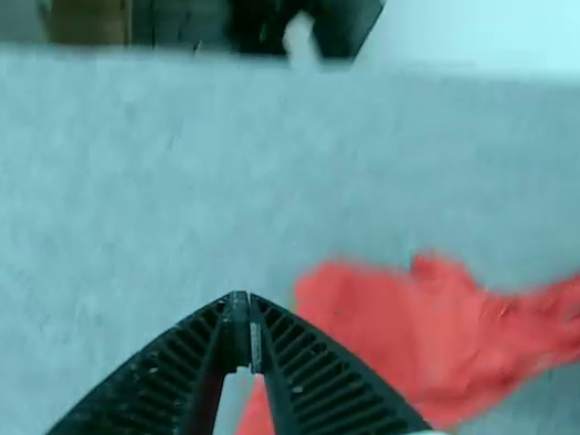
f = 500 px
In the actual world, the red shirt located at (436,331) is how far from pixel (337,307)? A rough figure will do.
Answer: 85 mm
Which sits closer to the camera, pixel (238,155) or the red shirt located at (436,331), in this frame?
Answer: The red shirt located at (436,331)
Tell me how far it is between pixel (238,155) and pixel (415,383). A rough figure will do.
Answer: 262 mm
